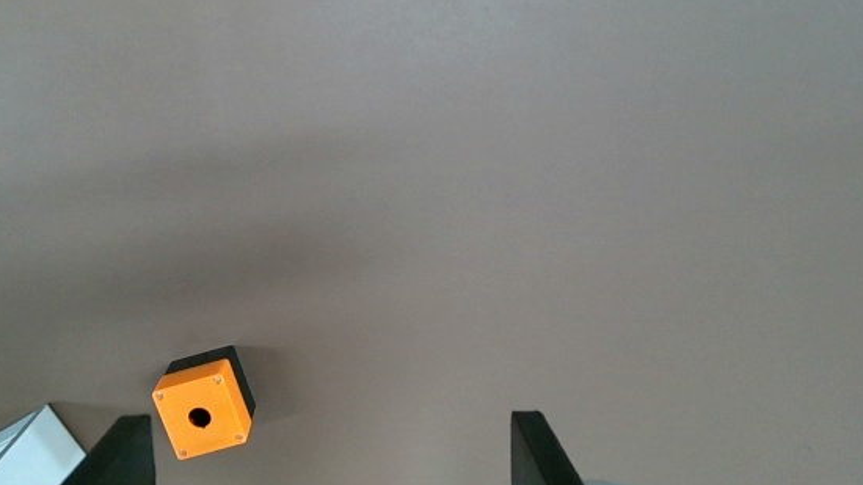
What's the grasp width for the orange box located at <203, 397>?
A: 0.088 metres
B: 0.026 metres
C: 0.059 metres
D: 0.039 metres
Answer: A: 0.088 metres
